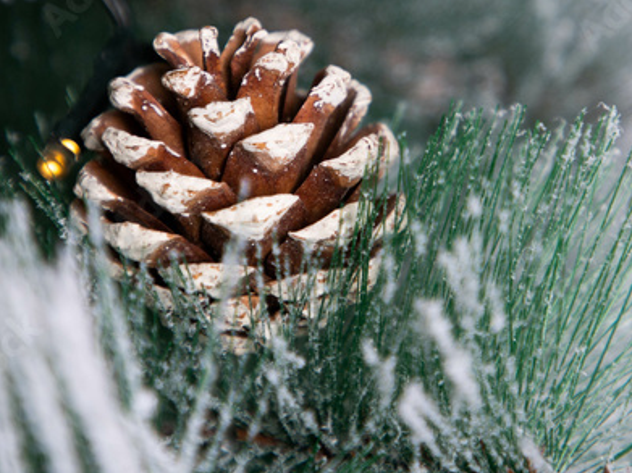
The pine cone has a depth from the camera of 15.0 centimetres.
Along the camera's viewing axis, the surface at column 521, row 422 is 14.4 centimetres out.
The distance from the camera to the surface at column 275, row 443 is 15.9 centimetres.
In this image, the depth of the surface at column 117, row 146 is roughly 15.0 centimetres.
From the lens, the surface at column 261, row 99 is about 15.3 centimetres away.
